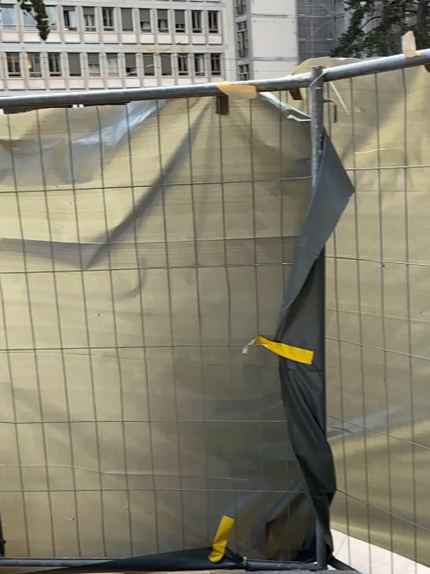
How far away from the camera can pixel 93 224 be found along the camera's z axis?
2836 mm

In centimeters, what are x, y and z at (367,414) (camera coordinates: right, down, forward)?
(61, 51, 309)

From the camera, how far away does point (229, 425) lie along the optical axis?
2.98 m

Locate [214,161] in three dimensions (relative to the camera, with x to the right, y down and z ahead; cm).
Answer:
(0, -43, 269)

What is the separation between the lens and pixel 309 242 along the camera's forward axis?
264 cm

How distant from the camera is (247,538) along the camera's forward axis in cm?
302

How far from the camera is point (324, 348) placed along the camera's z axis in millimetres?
2797

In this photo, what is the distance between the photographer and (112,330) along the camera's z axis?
9.78ft

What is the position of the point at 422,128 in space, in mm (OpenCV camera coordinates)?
(672, -509, 2544)

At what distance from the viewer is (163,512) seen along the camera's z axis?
10.2ft

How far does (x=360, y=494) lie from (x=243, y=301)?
102cm

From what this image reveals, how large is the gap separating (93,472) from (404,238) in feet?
5.08

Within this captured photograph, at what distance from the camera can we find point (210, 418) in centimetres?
299

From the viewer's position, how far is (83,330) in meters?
3.03

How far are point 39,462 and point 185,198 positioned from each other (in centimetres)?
131
